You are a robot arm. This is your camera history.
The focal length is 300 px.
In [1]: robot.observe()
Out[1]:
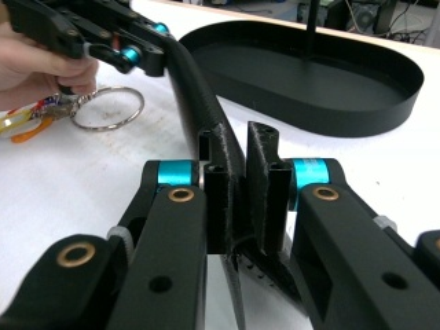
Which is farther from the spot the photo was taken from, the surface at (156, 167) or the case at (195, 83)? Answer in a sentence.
The case at (195, 83) sits farther back.

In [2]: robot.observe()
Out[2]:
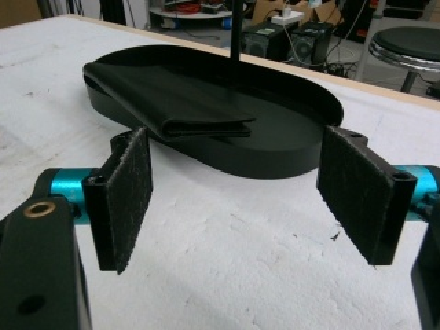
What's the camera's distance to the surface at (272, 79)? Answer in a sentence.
It's 35.0 centimetres away.

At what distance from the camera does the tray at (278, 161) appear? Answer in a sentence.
I'd estimate 23.5 centimetres.

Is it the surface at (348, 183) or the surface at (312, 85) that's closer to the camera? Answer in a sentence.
It's the surface at (348, 183).

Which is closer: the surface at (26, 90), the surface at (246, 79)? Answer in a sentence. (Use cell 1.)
I'd say the surface at (26, 90).

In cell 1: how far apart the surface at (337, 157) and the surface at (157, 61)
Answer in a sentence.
It comes to 16.9 centimetres.

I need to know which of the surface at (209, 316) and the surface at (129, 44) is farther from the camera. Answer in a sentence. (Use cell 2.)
The surface at (129, 44) is deeper.

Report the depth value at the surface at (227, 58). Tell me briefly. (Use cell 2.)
37.2 centimetres.

